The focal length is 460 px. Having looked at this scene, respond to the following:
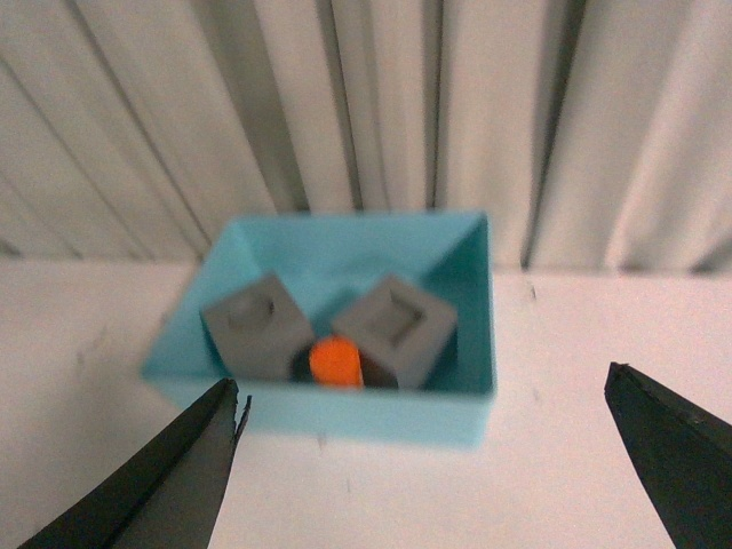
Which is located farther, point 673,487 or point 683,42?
point 683,42

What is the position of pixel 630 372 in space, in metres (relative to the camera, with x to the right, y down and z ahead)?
(0.054, 0.019, 0.092)

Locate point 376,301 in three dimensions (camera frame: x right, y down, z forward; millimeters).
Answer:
(10, 21, 444)

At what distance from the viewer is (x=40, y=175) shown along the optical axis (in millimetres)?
571

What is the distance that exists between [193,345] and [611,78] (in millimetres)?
450

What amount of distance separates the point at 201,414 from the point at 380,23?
0.375 meters

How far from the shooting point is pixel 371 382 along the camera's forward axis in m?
0.432

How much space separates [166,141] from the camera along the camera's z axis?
0.515m

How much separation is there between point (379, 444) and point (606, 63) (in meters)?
0.380

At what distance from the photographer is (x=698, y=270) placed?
51.9 cm

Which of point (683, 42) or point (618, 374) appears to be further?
point (683, 42)

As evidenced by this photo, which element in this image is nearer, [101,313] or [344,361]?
[344,361]

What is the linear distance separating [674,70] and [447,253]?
10.62 inches

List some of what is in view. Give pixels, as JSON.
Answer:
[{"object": "blue box", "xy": [344, 418]}]

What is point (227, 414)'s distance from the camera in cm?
9.2

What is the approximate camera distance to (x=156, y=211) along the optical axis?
593 mm

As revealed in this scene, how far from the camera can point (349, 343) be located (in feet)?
1.366

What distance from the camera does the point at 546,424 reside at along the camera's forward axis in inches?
16.48
